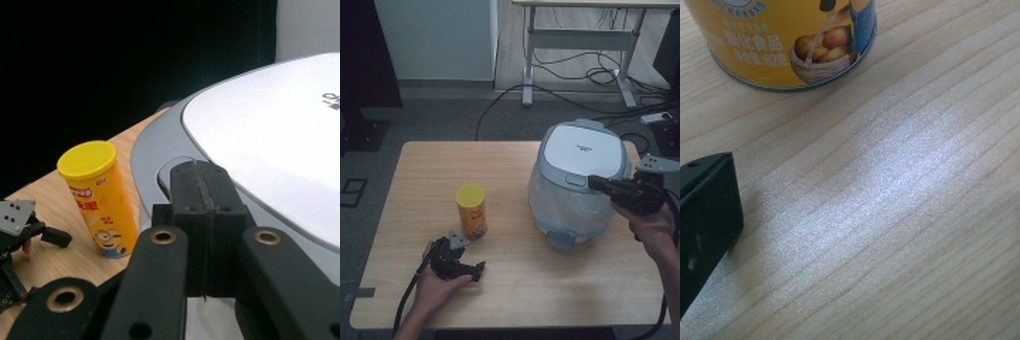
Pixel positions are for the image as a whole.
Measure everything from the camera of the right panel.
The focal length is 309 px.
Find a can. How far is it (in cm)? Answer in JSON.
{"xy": [790, 35], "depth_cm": 9.4}
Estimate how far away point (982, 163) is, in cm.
10.6
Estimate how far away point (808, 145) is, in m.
0.108
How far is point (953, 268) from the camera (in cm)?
9.3
